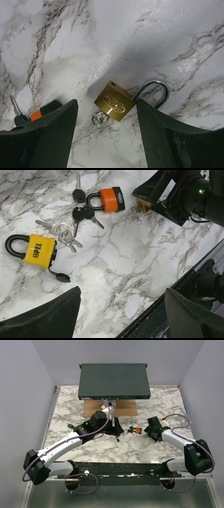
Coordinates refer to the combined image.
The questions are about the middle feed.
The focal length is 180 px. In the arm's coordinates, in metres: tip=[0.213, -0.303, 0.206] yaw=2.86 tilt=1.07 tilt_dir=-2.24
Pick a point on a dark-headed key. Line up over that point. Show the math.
Dark-headed key: at (78, 214)
Where the gripper would land: (62, 287)
Offset right in the picture ≈ 0.020 m
Offset up in the picture ≈ 0.130 m
Picture right, in the arm's axes = (cos(yaw), sin(yaw)) = (cos(2.86), sin(2.86)) = (-0.961, 0.278)
Picture up, in the arm's axes = (-sin(yaw), cos(yaw)) = (-0.278, -0.961)
Move = offset right × picture right + offset up × picture up = 0.020 × (-0.961, 0.278) + 0.130 × (-0.278, -0.961) = (-0.055, -0.119) m
Target = tip + move = (0.213, -0.303) + (-0.055, -0.119) = (0.158, -0.422) m
Distance to move = √((-0.055)² + (-0.119)²) = 0.131 m
Already lined up (within 0.02 m)? 0.131 ≥ 0.02, so no
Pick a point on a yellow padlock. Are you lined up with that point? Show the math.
Yellow padlock: at (38, 251)
Where the gripper would land: (62, 287)
Offset right in the picture ≈ -0.043 m
Offset up in the picture ≈ 0.053 m
Picture right, in the arm's axes = (cos(yaw), sin(yaw)) = (cos(2.86), sin(2.86)) = (-0.961, 0.278)
Picture up, in the arm's axes = (-sin(yaw), cos(yaw)) = (-0.278, -0.961)
Move = offset right × picture right + offset up × picture up = -0.043 × (-0.961, 0.278) + 0.053 × (-0.278, -0.961) = (0.027, -0.063) m
Target = tip + move = (0.213, -0.303) + (0.027, -0.063) = (0.240, -0.366) m
Distance to move = √(0.027² + (-0.063)²) = 0.069 m
Lined up (within 0.02 m)? 0.069 ≥ 0.02, so no
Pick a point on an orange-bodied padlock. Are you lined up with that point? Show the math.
Orange-bodied padlock: at (111, 199)
Where the gripper would land: (62, 287)
Offset right in the picture ≈ 0.077 m
Offset up in the picture ≈ 0.165 m
Picture right, in the arm's axes = (cos(yaw), sin(yaw)) = (cos(2.86), sin(2.86)) = (-0.961, 0.278)
Picture up, in the arm's axes = (-sin(yaw), cos(yaw)) = (-0.278, -0.961)
Move = offset right × picture right + offset up × picture up = 0.077 × (-0.961, 0.278) + 0.165 × (-0.278, -0.961) = (-0.120, -0.137) m
Target = tip + move = (0.213, -0.303) + (-0.120, -0.137) = (0.093, -0.440) m
Distance to move = √((-0.120)² + (-0.137)²) = 0.182 m
Lined up (within 0.02 m)? 0.182 ≥ 0.02, so no
